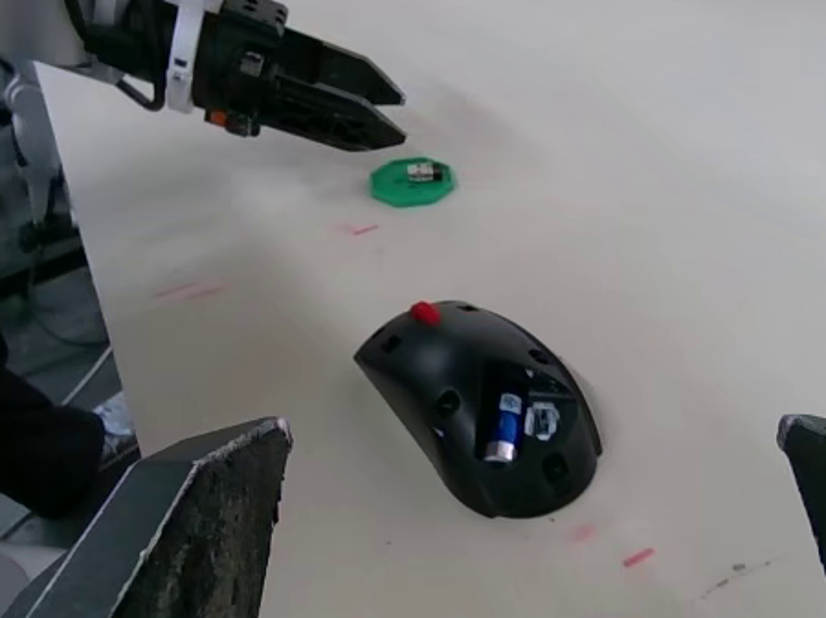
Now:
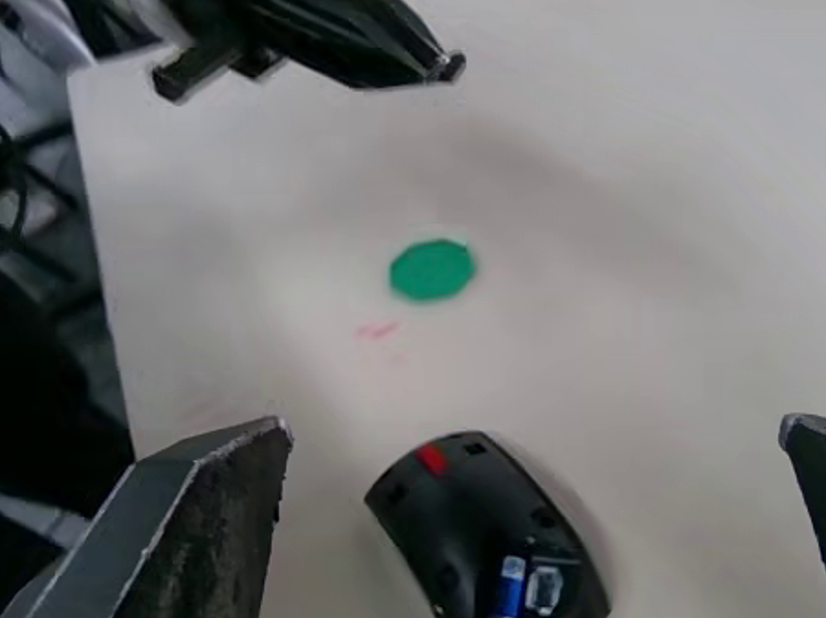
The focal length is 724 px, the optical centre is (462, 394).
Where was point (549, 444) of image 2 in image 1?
[534, 322]
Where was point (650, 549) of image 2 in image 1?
[636, 404]
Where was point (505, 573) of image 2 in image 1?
[503, 406]
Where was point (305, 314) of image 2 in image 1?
[284, 215]
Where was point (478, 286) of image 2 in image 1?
[458, 195]
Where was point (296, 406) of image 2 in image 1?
[277, 288]
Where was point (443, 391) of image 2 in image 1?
[427, 279]
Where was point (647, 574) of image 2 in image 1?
[634, 424]
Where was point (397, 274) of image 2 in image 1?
[377, 186]
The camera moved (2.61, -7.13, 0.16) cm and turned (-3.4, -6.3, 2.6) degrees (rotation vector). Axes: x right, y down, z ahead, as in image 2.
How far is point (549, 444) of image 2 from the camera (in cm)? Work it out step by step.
In image 1: (534, 322)
Lens distortion: small
Without the rotation = (534, 322) rotated by (3.4, 6.3, -2.6) degrees = (612, 272)
Shift in y = 272 - 444 = -172 px
Pixels from centre = 272 - 394 = -122 px
Depth = (focal length · move down - pixels from centre · move ahead) / shift = (724 · (-7.13) - (-122) · 0.16) / (-172) = (-5162.12 - (-19.52)) / (-172) = -5142.6 / (-172) = 29.9 cm
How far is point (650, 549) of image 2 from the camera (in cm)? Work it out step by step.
In image 1: (636, 404)
Lens distortion: small
Without the rotation = (636, 404) rotated by (3.4, 6.3, -2.6) degrees = (722, 351)
Shift in y = 351 - 549 = -198 px
Pixels from centre = 351 - 394 = -43 px
Depth = (focal length · move down - pixels from centre · move ahead) / shift = (724 · (-7.13) - (-43) · 0.16) / (-198) = (-5162.12 - (-6.88)) / (-198) = -5155.24 / (-198) = 26.0 cm
